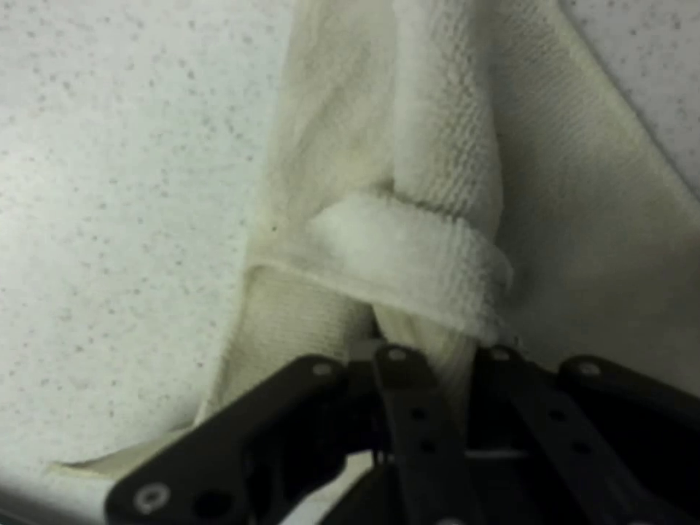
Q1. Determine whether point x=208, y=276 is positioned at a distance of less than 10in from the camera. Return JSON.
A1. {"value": true}

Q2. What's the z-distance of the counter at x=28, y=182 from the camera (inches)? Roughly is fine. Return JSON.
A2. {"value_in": 7}

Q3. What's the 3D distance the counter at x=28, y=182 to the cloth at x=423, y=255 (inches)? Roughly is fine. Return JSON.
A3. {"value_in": 5}

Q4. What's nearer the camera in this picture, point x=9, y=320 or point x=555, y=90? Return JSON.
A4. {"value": "point x=555, y=90"}

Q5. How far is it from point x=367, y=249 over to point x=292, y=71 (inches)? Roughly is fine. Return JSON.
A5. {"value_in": 2}

